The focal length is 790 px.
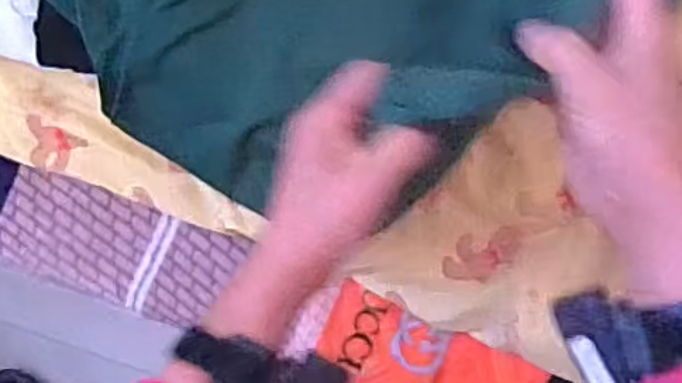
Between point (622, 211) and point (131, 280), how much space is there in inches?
20.80

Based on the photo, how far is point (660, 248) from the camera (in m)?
0.41

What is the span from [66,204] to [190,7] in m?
0.25

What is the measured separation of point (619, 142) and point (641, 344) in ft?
0.33

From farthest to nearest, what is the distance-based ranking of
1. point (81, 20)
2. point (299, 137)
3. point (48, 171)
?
point (48, 171) → point (81, 20) → point (299, 137)

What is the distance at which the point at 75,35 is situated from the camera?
2.265 ft

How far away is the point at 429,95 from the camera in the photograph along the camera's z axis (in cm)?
45.0

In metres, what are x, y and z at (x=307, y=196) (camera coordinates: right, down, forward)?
(-0.019, 0.003, 0.428)

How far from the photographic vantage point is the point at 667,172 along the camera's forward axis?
1.335 ft

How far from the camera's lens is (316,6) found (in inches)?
27.18

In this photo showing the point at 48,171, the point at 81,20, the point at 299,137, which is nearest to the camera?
the point at 299,137

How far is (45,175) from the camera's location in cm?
79.1

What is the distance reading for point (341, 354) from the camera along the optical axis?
2.603 feet

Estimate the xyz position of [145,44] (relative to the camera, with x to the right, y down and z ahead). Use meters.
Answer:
(-0.170, -0.126, 0.686)

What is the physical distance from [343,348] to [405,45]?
30.4cm

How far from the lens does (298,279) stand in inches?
16.52

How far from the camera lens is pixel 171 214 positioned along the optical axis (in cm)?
79.2

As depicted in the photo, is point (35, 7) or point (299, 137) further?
point (35, 7)

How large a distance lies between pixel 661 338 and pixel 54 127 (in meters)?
0.60

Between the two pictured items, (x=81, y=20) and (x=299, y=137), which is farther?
(x=81, y=20)

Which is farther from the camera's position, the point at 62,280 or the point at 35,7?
the point at 62,280

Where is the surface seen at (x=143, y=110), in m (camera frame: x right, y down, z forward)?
(-0.178, -0.072, 0.704)

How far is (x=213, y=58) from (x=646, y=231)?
0.41 metres
